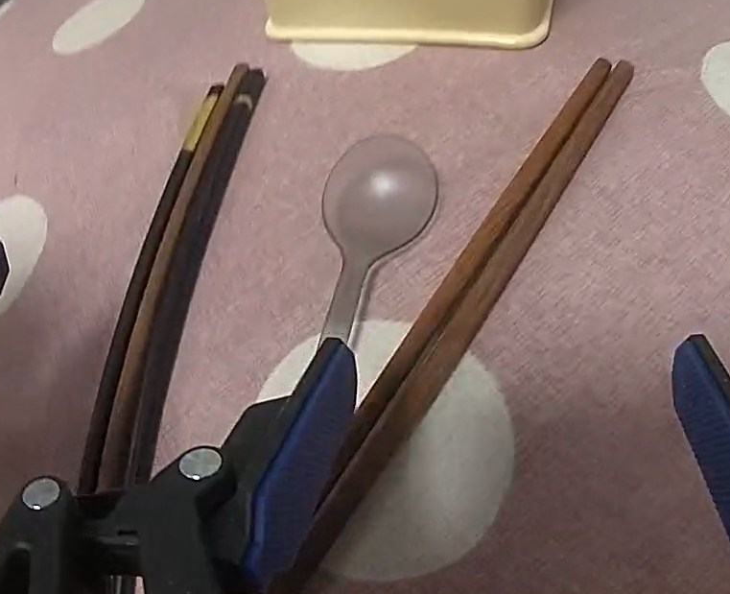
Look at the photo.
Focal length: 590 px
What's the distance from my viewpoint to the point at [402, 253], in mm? around 178 mm
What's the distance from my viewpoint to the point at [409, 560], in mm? around 131 mm
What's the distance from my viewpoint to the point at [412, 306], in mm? around 168 mm
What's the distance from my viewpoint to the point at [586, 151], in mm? around 183 mm
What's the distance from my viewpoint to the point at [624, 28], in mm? around 220 mm
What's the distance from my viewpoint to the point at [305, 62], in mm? around 244 mm
